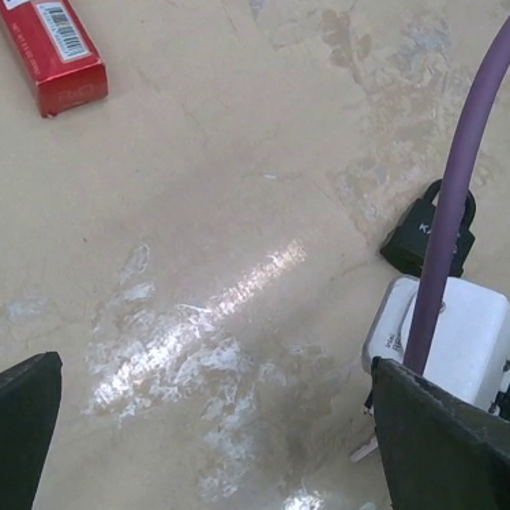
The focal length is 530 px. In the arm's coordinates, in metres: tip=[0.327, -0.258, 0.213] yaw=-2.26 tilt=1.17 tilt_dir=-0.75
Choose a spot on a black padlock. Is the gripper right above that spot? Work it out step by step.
Black padlock: at (405, 248)
Spot straight below the gripper: (180, 421)
Offset right in the image ≈ 0.149 m
Offset up in the image ≈ 0.115 m
Image right, in the arm's axes = (cos(yaw), sin(yaw)) = (cos(-2.26), sin(-2.26)) = (-0.636, -0.772)
Image up, in the arm's axes = (-sin(yaw), cos(yaw)) = (0.772, -0.636)
Move = offset right × image right + offset up × image up = 0.149 × (-0.636, -0.772) + 0.115 × (0.772, -0.636) = (-0.006, -0.188) m
Goal = tip + move = (0.327, -0.258) + (-0.006, -0.188) = (0.321, -0.446) m
Distance to move = √((-0.006)² + (-0.188)²) = 0.188 m
Lined up (within 0.02 m)? 0.188 ≥ 0.02, so no
